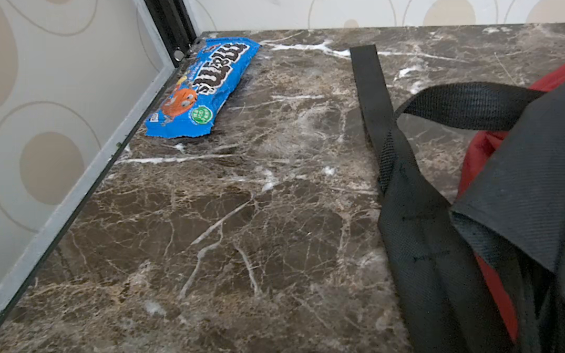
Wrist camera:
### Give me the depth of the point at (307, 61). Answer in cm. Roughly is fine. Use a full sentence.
Along the camera's viewing axis, the point at (307, 61) is 36 centimetres out.

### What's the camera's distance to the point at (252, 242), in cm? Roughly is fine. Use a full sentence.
In camera coordinates, the point at (252, 242) has a depth of 23 centimetres.

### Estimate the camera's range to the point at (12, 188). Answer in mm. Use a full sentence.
The point at (12, 188) appears at a camera distance of 308 millimetres.

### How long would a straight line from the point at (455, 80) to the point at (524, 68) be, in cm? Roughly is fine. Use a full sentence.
The 3D distance between the point at (455, 80) and the point at (524, 68) comes to 6 centimetres.

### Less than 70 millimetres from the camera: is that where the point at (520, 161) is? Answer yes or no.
no

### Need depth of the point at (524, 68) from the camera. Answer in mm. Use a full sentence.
The point at (524, 68) appears at a camera distance of 283 millimetres.

